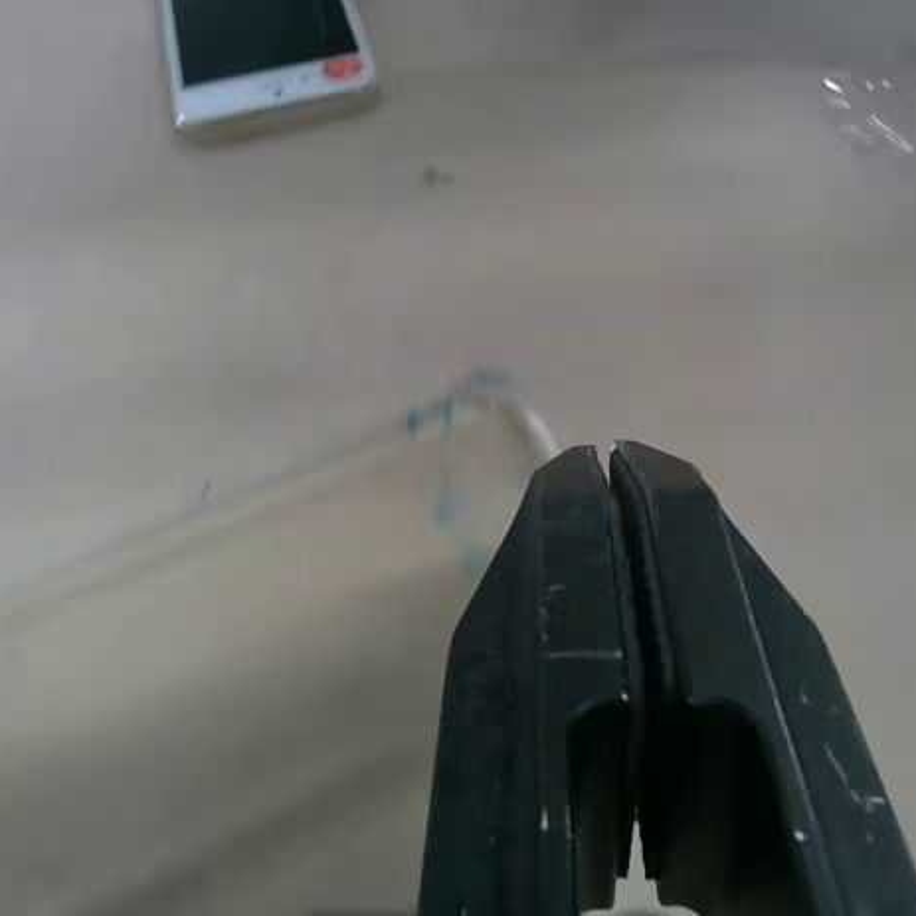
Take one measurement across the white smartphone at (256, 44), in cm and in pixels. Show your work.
True span: about 5.4 cm
Endpoints: (167, 52), (364, 35)
Apparent span = sqrt((364 - 167)^2 + (52 - 35)^2) = 198 px
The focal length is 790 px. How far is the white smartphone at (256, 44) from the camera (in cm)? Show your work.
Distance = focal length * true span / apparent span = 790 * 5.4 / 198 = 21.5 cm
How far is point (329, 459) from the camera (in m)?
0.14
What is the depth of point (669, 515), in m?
0.07
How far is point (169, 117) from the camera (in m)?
0.20
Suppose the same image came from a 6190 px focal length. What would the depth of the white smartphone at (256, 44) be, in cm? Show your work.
Distance = focal length * true span / apparent span = 6190 * 5.4 / 198 = 168.8 cm
